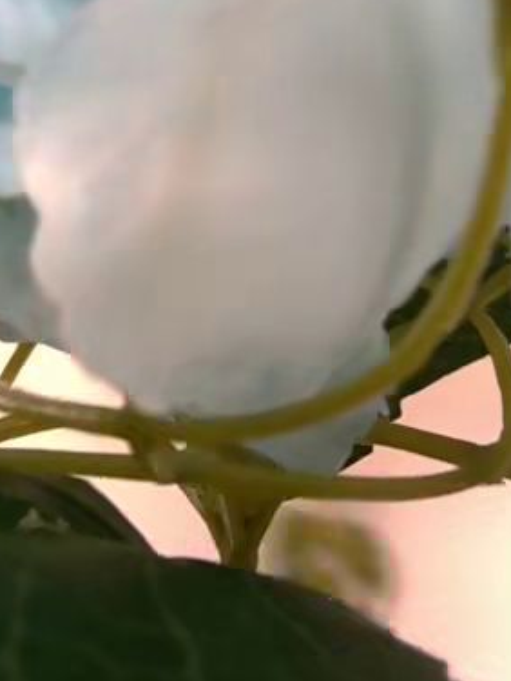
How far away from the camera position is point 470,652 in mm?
360

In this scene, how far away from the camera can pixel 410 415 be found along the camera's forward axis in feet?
1.082

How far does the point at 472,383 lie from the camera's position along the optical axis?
32.8cm

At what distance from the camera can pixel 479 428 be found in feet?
1.094

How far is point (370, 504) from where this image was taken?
0.335 m

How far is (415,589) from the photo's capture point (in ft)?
1.148

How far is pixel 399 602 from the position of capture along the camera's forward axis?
0.351 metres

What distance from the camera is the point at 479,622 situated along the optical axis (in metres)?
0.357
